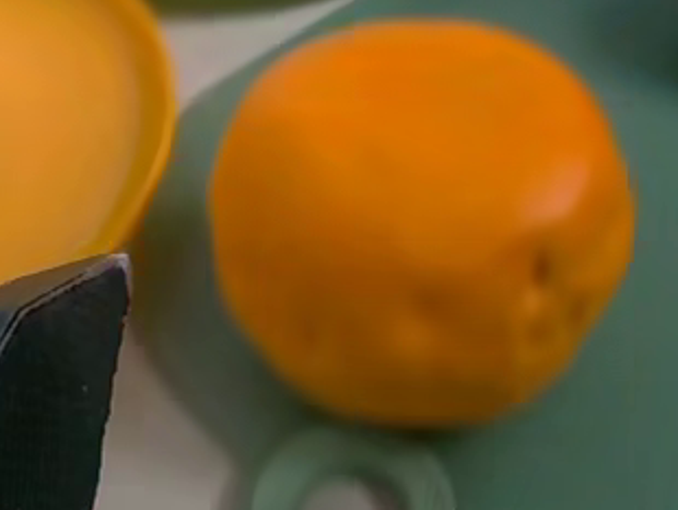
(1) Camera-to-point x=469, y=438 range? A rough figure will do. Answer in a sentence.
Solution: The depth is 161 mm.
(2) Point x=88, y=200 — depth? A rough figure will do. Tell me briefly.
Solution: About 196 mm from the camera.
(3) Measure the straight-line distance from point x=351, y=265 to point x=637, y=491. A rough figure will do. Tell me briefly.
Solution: approx 70 mm
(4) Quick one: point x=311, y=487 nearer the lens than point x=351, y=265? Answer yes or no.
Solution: no
